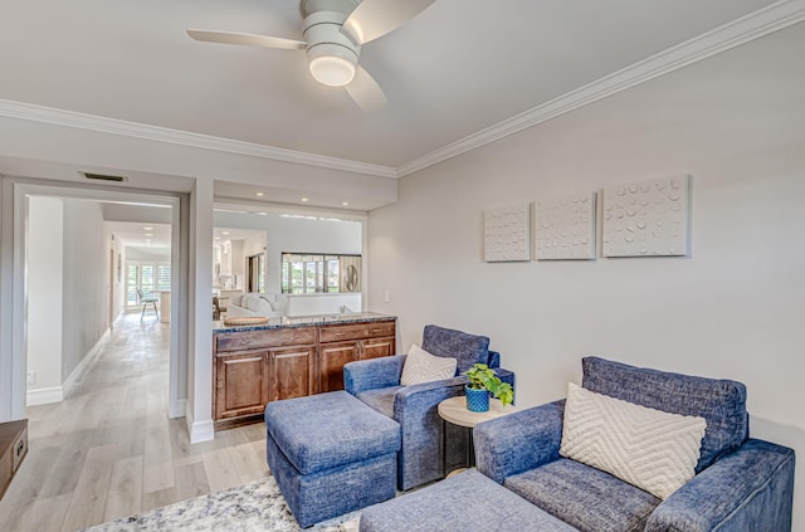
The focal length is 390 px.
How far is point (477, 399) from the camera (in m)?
2.29
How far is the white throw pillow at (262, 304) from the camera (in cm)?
503.9
